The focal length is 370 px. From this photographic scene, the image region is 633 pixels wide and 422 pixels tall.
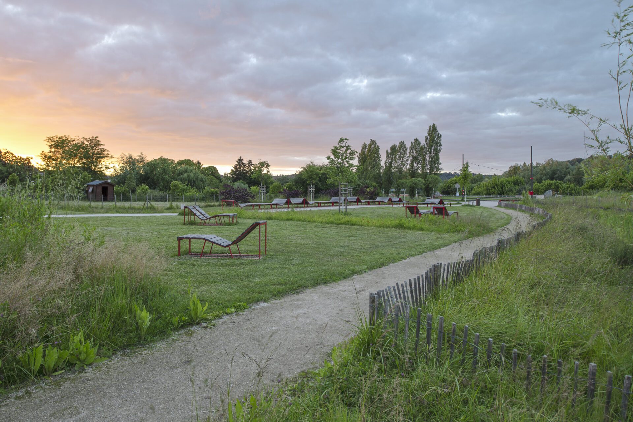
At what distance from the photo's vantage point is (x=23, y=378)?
109 inches

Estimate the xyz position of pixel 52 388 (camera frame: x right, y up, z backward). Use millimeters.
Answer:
(-1896, -1275, -2650)

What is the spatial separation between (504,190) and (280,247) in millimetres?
65671

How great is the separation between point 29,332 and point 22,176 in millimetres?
4087

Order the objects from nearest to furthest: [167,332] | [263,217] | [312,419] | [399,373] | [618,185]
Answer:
1. [312,419]
2. [399,373]
3. [167,332]
4. [618,185]
5. [263,217]

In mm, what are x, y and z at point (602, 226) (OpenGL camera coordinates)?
(7096, -373, -9164)

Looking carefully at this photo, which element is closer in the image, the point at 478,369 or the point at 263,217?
the point at 478,369

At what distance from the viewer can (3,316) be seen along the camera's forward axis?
2980mm

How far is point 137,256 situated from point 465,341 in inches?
153

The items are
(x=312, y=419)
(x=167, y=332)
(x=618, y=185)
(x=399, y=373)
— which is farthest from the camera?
(x=618, y=185)

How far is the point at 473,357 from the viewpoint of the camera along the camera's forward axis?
2641mm

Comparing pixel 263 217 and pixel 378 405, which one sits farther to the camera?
pixel 263 217

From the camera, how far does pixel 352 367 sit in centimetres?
269

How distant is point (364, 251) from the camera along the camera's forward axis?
27.9 ft

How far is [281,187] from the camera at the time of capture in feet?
160

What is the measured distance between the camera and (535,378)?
2518 mm

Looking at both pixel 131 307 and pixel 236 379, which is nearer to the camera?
pixel 236 379

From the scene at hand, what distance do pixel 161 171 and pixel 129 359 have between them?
55.4 meters

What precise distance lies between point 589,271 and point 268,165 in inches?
2429

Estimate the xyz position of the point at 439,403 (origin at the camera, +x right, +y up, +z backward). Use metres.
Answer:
(0.78, -1.22, -2.34)

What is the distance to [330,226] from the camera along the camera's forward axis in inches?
559

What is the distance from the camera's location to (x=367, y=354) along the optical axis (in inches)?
114

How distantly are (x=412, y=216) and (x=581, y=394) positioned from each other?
1515 cm
